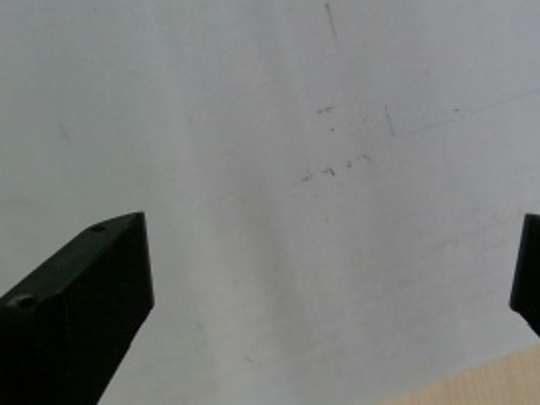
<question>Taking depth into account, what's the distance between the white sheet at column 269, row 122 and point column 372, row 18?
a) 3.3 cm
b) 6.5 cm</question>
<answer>b</answer>
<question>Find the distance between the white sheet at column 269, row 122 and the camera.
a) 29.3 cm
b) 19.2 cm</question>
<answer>b</answer>
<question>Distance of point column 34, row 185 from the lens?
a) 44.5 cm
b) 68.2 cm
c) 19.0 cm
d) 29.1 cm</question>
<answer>c</answer>
